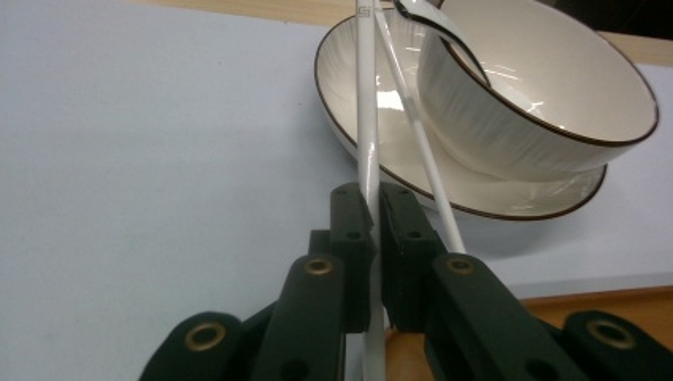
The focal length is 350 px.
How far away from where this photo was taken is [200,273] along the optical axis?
0.478 ft

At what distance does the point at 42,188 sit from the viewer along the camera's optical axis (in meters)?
0.154

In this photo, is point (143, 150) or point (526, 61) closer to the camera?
point (143, 150)

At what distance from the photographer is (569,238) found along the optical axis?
0.653ft

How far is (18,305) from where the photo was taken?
0.415 feet

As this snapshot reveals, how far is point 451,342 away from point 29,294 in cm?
15.2

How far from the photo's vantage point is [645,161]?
0.844ft

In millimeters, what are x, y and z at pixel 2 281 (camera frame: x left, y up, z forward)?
(127, -34, 130)

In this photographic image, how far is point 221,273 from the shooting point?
5.82 inches

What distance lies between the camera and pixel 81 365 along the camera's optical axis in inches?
4.71

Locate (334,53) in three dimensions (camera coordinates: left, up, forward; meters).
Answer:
(0.002, 0.087, 0.217)

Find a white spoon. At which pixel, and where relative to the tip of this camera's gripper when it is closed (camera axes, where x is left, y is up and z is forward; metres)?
(443, 23), offset (-0.034, 0.076, 0.026)

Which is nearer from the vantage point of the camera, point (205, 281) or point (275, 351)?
point (275, 351)

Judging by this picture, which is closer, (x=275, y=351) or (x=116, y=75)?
(x=275, y=351)

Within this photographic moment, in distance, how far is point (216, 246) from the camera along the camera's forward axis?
15.4cm

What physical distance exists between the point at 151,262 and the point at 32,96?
12.2 cm

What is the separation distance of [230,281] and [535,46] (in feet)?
0.700

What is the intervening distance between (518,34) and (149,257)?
0.756ft
